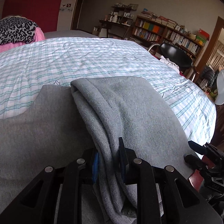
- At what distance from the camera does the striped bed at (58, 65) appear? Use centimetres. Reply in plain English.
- Looking through the camera, the striped bed at (58, 65) is about 30.6 cm away.
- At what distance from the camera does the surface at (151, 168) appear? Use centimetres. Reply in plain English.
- Looking through the camera, the surface at (151, 168) is about 6.5 cm away.
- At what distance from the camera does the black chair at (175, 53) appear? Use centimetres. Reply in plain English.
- Looking through the camera, the black chair at (175, 53) is about 94.8 cm away.
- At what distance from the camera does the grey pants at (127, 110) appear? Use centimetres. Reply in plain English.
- Looking through the camera, the grey pants at (127, 110) is about 15.4 cm away.
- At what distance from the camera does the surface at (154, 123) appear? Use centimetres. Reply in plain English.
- Looking through the camera, the surface at (154, 123) is about 16.4 cm away.
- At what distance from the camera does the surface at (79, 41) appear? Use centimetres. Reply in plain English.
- Looking through the camera, the surface at (79, 41) is about 49.7 cm away.
